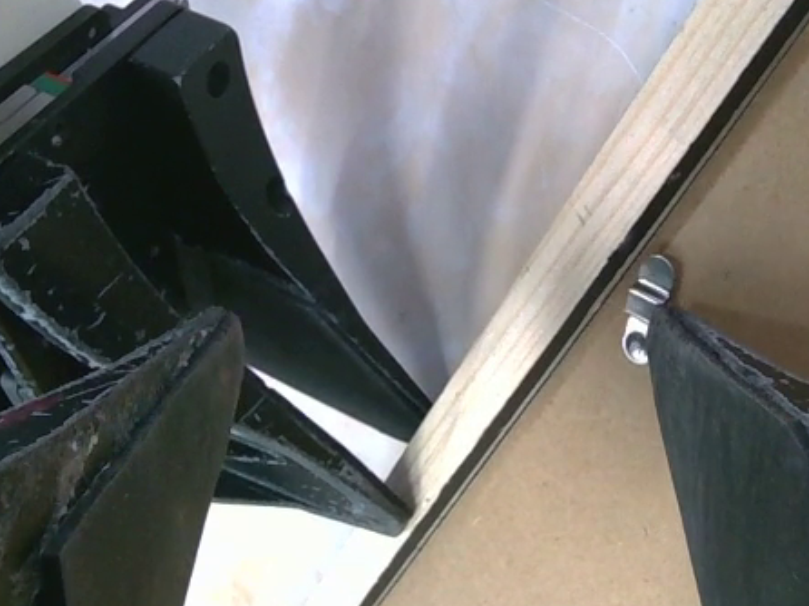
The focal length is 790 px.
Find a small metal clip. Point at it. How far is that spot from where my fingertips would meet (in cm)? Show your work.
Where the fingertips would meet: pixel (445, 322), depth ≈ 14.9 cm
Small metal clip: pixel (650, 291), depth ≈ 15.4 cm
Forward = object depth − fingertip depth = 15.4 − 14.9 = 0.5 cm
Right of the fingertips ≈ 4.0 cm
Down from the fingertips ≈ -0.5 cm
Total distance = √(forward² + right² + down²) = √(0.5² + 4.0² + (-0.5)²) = 4.1 cm
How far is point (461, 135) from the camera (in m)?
0.203
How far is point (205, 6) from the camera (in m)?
0.295
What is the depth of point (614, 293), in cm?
16.0
